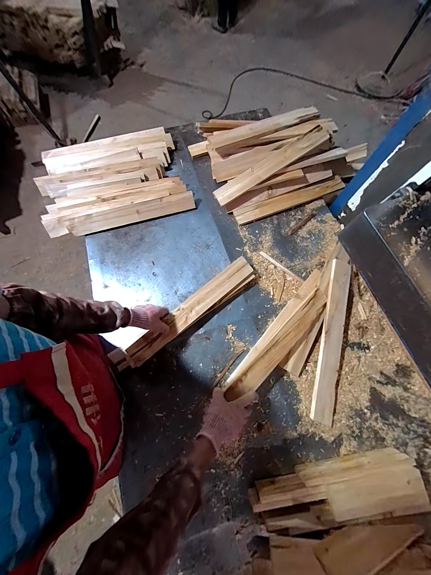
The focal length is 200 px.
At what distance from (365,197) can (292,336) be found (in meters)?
0.538

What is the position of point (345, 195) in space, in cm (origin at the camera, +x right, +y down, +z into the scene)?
(49.6, -35.1, 75.1)

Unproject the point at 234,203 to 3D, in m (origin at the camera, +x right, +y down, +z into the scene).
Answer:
(0.078, -0.339, 0.791)

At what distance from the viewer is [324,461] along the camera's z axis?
54.4cm

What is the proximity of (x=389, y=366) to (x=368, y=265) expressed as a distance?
0.359m

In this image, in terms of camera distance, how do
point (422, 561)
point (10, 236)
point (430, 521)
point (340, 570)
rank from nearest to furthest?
point (340, 570) < point (422, 561) < point (430, 521) < point (10, 236)

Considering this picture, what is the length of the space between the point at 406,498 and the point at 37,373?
81.3 cm

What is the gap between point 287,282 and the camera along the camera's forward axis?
72.0 centimetres

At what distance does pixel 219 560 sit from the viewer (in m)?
0.494

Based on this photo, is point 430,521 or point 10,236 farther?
point 10,236

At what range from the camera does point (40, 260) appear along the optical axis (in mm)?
1598

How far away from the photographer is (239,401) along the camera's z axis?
513mm

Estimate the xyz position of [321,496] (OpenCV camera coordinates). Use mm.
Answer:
(256, 505, 476)

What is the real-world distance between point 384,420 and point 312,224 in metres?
0.701

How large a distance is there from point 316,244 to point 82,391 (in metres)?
0.836

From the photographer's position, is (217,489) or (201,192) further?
(201,192)

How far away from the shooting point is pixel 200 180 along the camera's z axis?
89.0 cm

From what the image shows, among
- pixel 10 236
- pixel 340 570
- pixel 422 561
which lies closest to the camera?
pixel 340 570

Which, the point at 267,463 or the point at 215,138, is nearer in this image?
the point at 267,463

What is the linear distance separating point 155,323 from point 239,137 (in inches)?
29.44

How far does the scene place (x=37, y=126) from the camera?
1755 millimetres

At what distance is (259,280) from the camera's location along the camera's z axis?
72.9 centimetres

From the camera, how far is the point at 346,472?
1.658 feet
